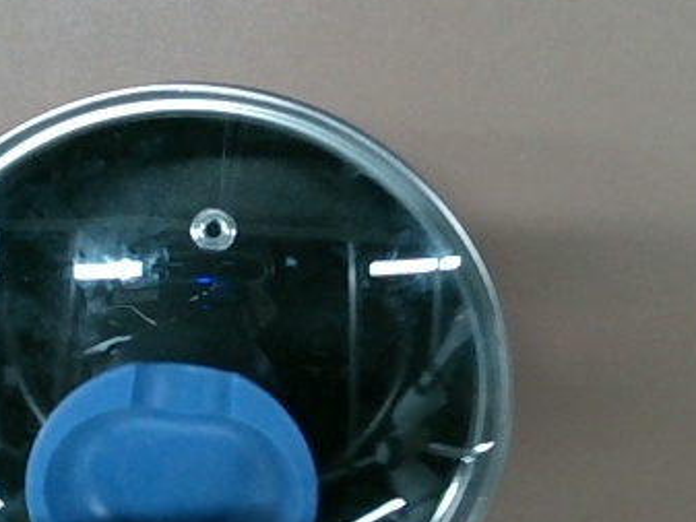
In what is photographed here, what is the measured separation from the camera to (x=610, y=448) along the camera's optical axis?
0.33 meters

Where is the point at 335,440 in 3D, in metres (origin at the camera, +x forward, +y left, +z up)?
(0.213, 0.004, -0.048)

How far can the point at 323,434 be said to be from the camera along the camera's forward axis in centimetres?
21.1

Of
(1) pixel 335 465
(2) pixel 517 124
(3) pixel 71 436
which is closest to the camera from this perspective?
(3) pixel 71 436

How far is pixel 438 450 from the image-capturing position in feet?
0.74

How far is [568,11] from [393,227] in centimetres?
13.2

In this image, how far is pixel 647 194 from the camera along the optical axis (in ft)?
1.02

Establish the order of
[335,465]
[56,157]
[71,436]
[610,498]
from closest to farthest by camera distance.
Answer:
[71,436] < [56,157] < [335,465] < [610,498]

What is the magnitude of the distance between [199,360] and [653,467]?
0.714 ft

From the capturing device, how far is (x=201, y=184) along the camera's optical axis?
0.643ft

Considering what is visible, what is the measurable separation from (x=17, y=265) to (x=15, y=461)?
0.173 feet

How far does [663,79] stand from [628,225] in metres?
0.05

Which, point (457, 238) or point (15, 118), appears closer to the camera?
point (457, 238)

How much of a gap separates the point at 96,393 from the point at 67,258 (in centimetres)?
4.6

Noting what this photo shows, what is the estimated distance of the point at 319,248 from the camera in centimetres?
20.3

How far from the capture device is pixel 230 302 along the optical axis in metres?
0.20

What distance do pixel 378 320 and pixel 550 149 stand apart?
125 millimetres

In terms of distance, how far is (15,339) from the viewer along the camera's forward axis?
197mm

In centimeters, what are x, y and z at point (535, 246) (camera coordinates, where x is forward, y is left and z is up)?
(30.9, -6.9, 0.5)

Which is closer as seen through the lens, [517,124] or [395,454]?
[395,454]

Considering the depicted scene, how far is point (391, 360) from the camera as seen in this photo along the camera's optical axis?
0.706ft

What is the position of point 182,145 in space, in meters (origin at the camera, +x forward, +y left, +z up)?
(0.195, 0.041, 0.028)

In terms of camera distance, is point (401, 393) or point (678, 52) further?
point (678, 52)
